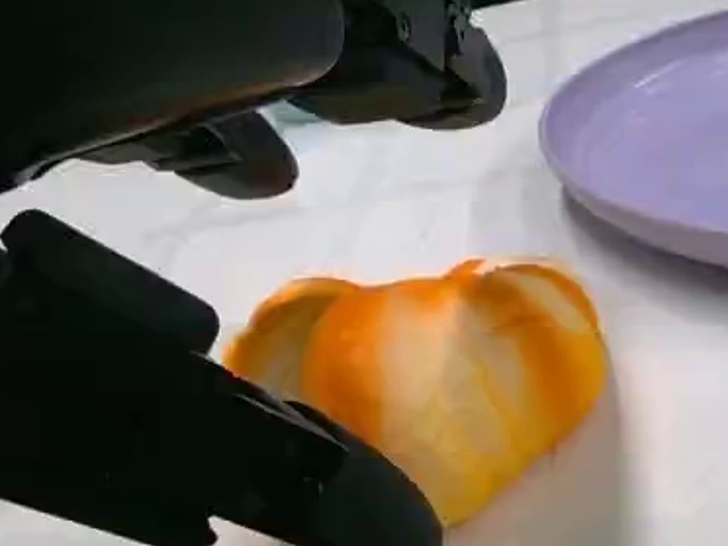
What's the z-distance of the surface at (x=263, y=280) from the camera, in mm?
about 319 mm
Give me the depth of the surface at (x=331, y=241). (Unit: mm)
about 329 mm
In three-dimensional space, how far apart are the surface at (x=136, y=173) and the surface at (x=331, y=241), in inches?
about 8.0 in
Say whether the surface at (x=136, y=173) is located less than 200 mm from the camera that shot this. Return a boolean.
false
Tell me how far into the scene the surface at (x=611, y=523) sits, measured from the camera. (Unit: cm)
about 17.8 cm
